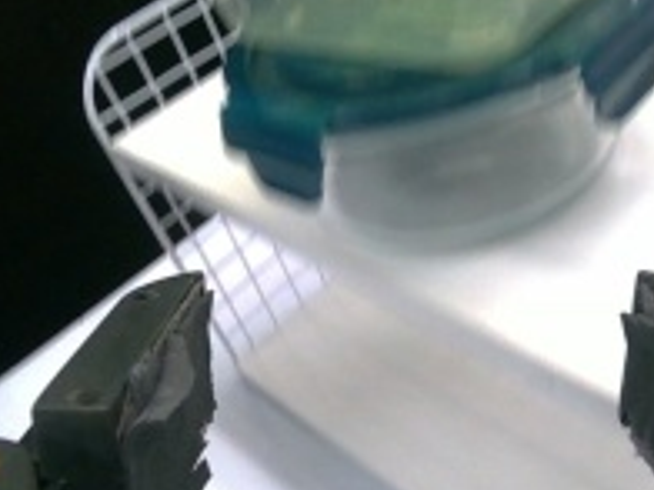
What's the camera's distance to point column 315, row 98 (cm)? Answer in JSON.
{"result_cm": 22.0}

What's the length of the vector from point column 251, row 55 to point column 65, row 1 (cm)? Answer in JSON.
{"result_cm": 113.1}

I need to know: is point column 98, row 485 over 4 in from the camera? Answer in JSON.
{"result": false}

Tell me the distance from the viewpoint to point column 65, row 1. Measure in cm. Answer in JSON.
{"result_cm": 124.6}

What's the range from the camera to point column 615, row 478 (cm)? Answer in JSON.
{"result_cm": 36.3}

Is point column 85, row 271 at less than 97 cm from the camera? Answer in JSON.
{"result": false}

